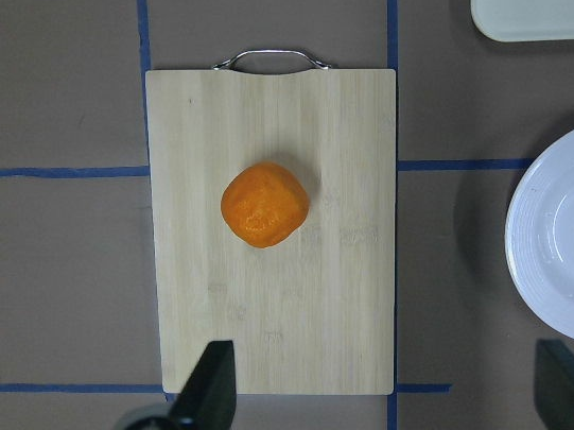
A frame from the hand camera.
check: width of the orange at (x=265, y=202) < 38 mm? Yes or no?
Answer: no
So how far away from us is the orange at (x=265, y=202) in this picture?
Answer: 42.1 cm
